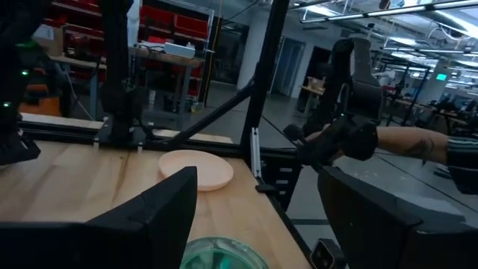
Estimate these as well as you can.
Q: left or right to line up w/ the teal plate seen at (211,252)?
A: Should be left.
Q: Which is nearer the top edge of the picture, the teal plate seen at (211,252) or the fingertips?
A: The fingertips are closer to the top edge than the teal plate seen at (211,252).
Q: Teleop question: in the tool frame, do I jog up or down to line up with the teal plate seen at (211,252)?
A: Move the gripper down.
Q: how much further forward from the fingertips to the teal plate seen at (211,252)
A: Roughly 21.1 centimetres ahead of the tips.
